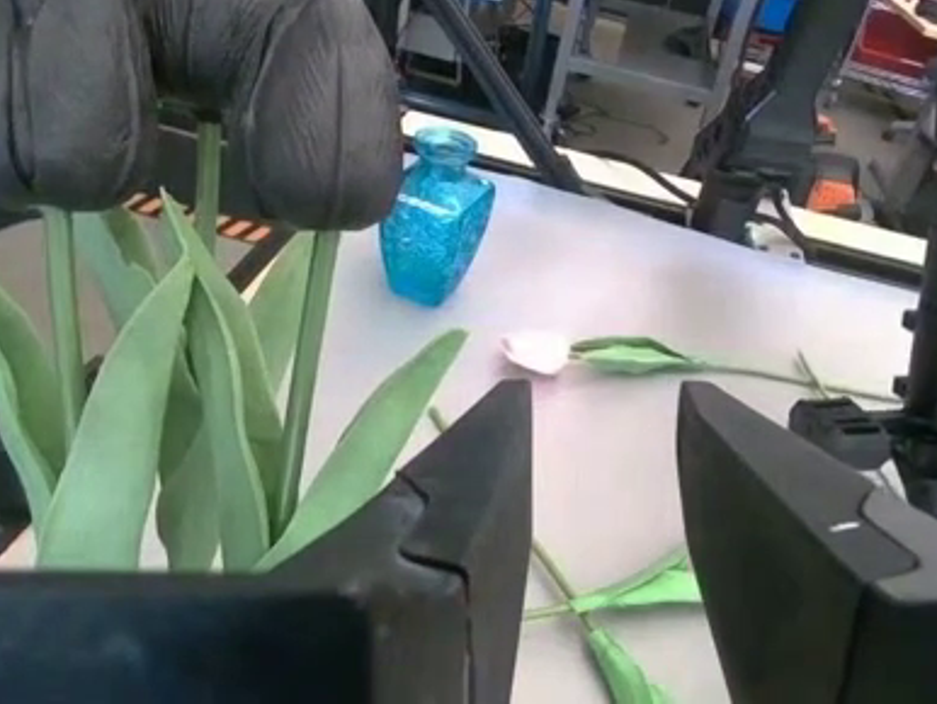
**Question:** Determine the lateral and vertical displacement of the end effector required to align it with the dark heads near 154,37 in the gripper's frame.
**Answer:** It's 8.5 centimeters to the left and 4.5 centimeters up in the gripper's frame.

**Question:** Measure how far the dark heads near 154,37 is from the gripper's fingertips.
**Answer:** Around 11.5 centimeters to the dark heads near 154,37.

